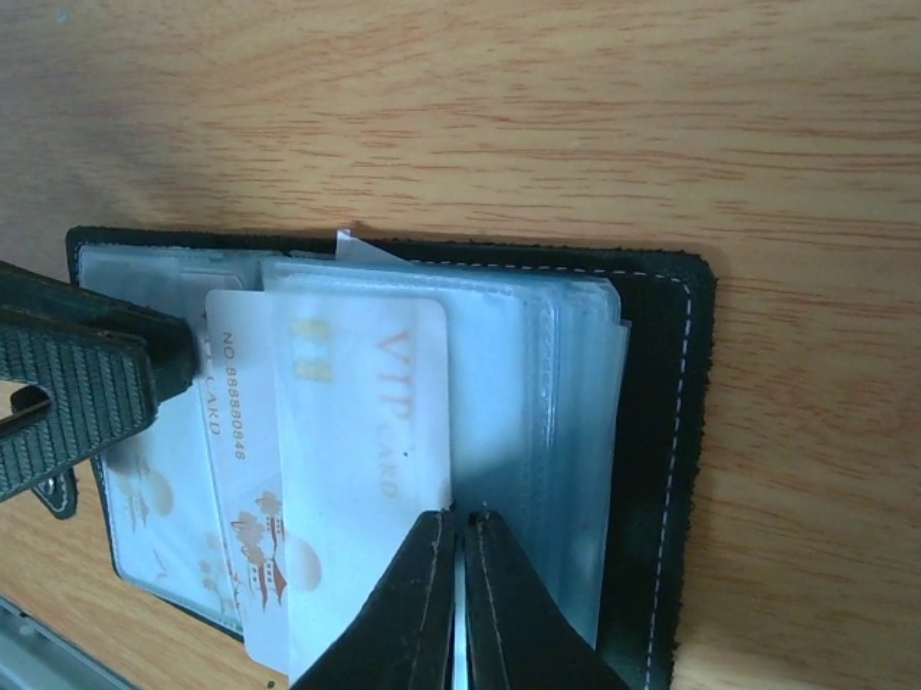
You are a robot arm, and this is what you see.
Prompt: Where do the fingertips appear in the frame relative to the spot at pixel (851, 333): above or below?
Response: below

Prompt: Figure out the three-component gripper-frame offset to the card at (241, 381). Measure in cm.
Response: left by 5 cm, then up by 1 cm, then forward by 3 cm

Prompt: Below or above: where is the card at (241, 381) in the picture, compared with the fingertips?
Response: above

